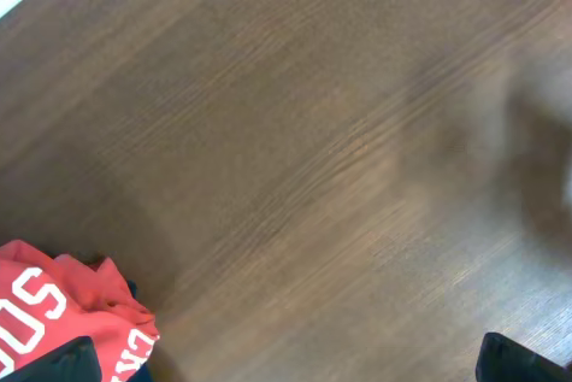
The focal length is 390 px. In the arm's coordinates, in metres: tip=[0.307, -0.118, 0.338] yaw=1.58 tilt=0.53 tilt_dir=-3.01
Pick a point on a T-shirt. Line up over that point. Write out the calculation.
T-shirt: at (34, 300)
Going straight down, the gripper lands at: (312, 268)
Gap right in the image ≈ -0.246 m
Gap up in the image ≈ -0.025 m
Image right, in the arm's axes = (cos(yaw), sin(yaw)) = (cos(1.58), sin(1.58)) = (-0.009, 1.000)
Image up, in the arm's axes = (-sin(yaw), cos(yaw)) = (-1.000, -0.009)
Move = gap right × image right + gap up × image up = -0.246 × (-0.009, 1.000) + (-0.025) × (-1.000, -0.009) = (0.027, -0.246) m
Goal = tip + move = (0.307, -0.118) + (0.027, -0.246) = (0.334, -0.364) m
Distance to move = √(0.027² + (-0.246)²) = 0.247 m
Lined up before the move (within 0.02 m)? 0.247 ≥ 0.02, so no
